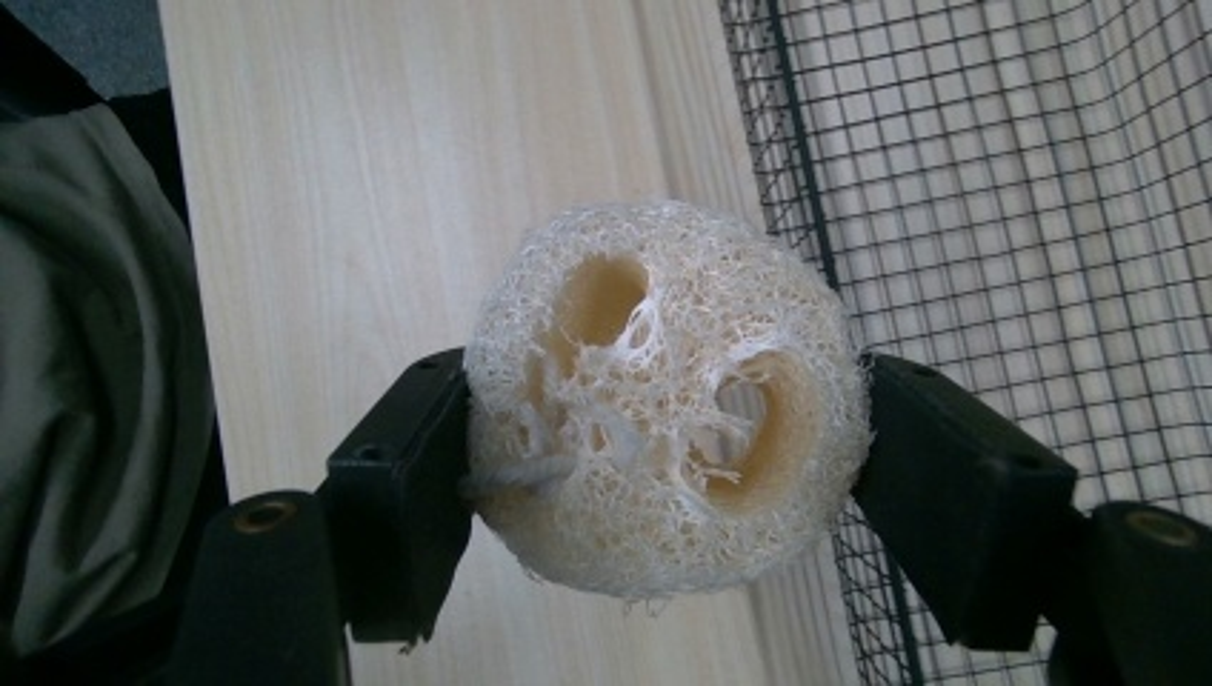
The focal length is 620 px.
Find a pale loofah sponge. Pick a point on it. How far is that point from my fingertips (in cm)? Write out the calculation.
Where the fingertips would meet: at (653, 390), depth ~ 11.2 cm
Pale loofah sponge: at (650, 493), depth ~ 8.2 cm
Forward = object depth - fingertip depth = 8.2 - 11.2 = -3.0 cm
Right of the fingertips ~ -0.3 cm
Down from the fingertips ~ 1.1 cm
Distance = sqrt(forward**2 + right**2 + down**2) = sqrt((-3.0)**2 + (-0.3)**2 + 1.1**2) = 3.2 cm
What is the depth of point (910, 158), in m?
0.252
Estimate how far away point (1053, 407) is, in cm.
24.1
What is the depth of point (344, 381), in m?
0.263
